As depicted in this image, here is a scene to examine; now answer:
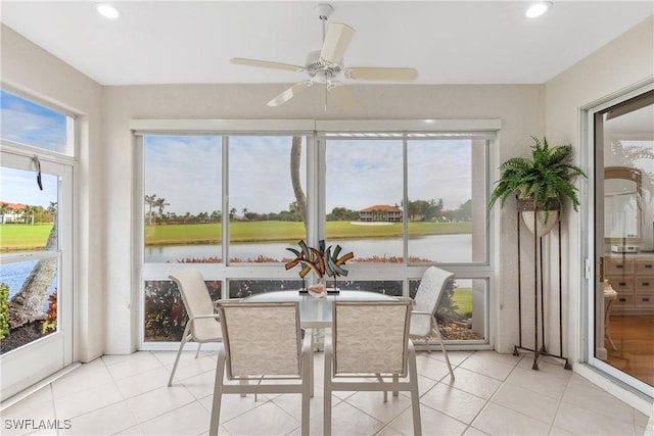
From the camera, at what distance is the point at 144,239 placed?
327 centimetres

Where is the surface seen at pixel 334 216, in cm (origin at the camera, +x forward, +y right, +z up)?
(327, 8, 1)

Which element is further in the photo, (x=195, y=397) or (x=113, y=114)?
(x=113, y=114)

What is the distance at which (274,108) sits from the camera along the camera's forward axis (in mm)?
3178

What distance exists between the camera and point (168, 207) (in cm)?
327

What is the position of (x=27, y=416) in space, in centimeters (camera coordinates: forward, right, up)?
(217, -210, -139)

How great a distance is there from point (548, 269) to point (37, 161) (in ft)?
15.6

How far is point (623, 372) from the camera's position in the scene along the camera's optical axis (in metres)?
2.45

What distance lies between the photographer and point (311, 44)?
2.46 m

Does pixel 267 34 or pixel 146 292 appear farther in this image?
pixel 146 292

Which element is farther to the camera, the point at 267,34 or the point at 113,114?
the point at 113,114

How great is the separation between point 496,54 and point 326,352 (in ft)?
8.91

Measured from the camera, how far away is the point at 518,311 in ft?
10.4

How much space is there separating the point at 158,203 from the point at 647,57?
429 cm

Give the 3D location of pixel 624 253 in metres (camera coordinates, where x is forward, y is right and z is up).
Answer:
(2.46, 2.37, -0.28)

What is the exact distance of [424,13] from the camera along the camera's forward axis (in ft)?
6.81

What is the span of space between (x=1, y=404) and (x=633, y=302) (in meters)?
4.86

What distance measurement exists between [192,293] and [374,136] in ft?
7.54

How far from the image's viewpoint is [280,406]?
226 cm

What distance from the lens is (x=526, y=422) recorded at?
6.82 feet

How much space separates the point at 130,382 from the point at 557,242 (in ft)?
13.3
